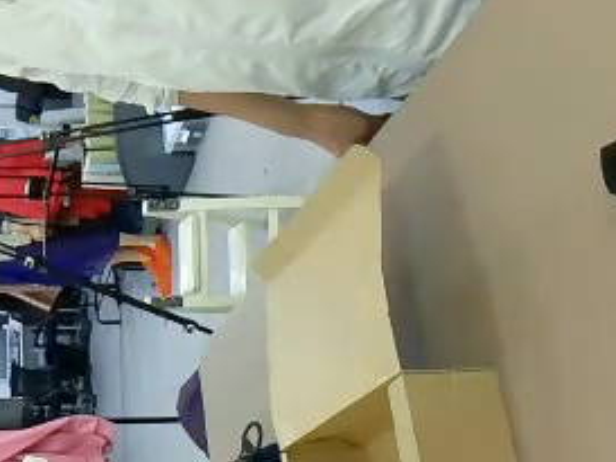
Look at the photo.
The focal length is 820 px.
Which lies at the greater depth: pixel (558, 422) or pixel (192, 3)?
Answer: pixel (192, 3)
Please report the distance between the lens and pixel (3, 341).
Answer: 603.4 centimetres
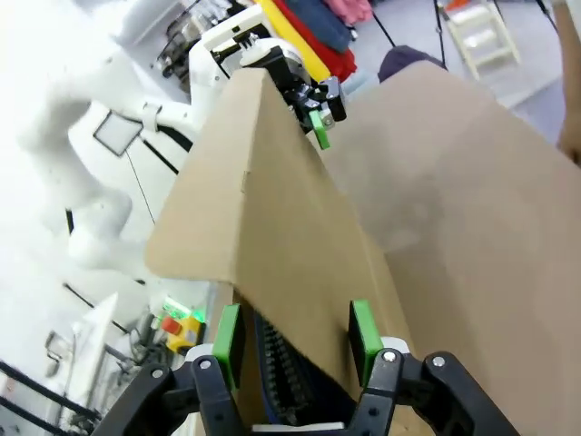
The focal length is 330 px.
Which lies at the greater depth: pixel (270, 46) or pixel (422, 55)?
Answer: pixel (422, 55)
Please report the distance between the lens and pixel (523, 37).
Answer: 177.6 centimetres
